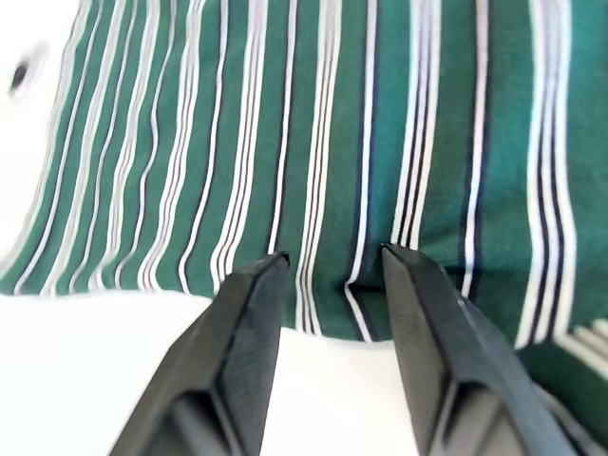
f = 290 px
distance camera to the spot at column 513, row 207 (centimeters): 7.8
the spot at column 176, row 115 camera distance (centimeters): 15.8
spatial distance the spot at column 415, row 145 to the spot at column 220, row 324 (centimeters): 8.0
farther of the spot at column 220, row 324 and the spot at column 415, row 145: spot at column 415, row 145
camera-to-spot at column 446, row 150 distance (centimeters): 8.9
